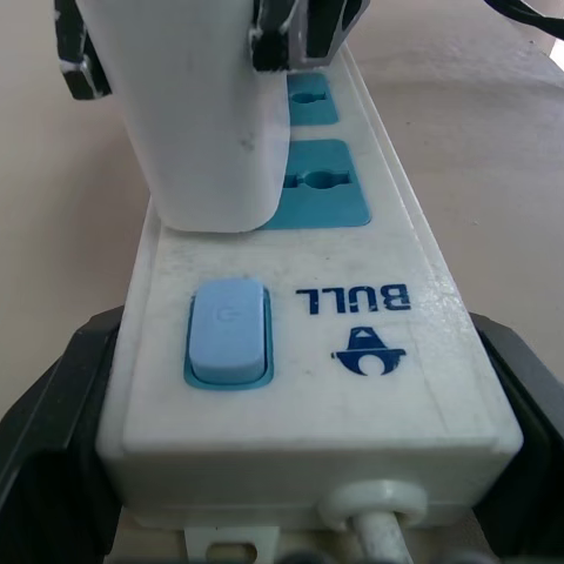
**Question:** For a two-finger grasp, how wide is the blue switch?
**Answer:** roughly 1.2 centimetres

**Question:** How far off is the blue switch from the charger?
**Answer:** Best guess: 3.2 centimetres.

